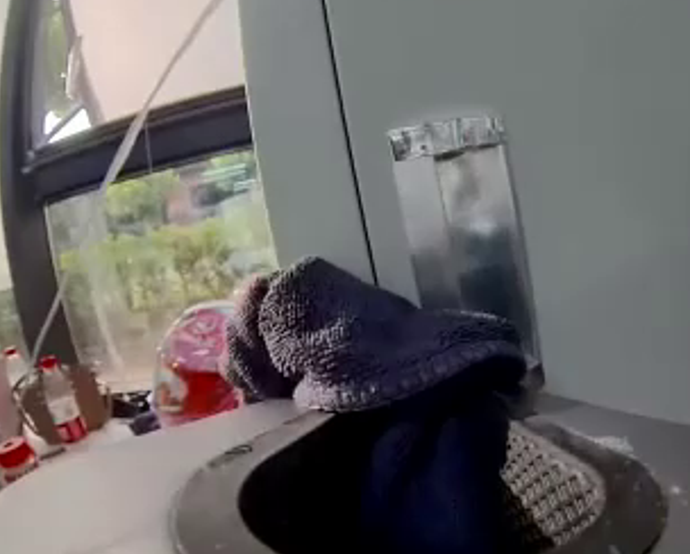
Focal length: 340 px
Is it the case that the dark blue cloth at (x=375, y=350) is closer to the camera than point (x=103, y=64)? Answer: Yes.
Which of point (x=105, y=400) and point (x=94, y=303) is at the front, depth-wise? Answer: point (x=105, y=400)
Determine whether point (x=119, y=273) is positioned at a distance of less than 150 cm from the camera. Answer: Yes.
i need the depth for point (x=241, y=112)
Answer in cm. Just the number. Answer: 78.3
